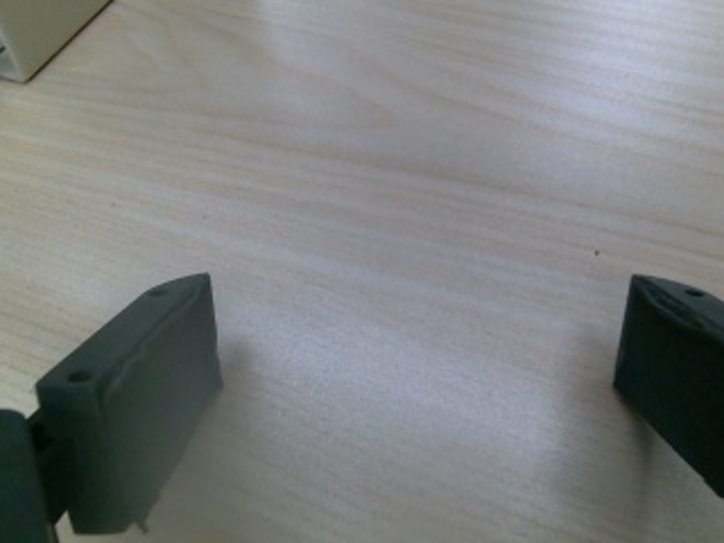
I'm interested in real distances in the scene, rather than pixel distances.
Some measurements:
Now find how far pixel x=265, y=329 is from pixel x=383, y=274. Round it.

approx. 4 cm

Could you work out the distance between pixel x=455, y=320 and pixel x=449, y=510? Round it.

approx. 5 cm

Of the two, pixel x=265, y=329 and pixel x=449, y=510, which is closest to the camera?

pixel x=449, y=510

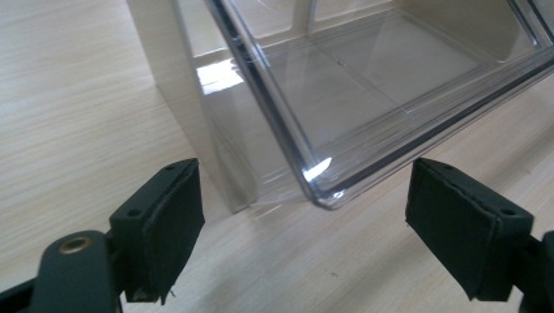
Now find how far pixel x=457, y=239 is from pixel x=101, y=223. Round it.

approx. 15 cm

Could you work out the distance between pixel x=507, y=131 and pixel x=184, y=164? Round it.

approx. 22 cm

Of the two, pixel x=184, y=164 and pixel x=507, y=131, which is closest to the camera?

pixel x=184, y=164

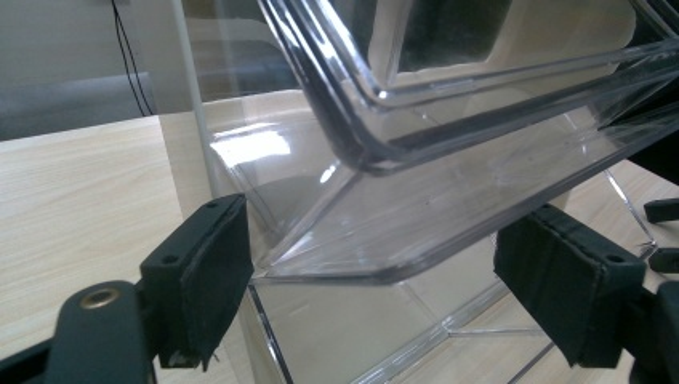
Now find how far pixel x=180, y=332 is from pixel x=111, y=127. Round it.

approx. 39 cm

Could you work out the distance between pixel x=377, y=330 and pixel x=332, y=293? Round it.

approx. 4 cm

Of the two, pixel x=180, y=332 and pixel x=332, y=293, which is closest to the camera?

pixel x=180, y=332

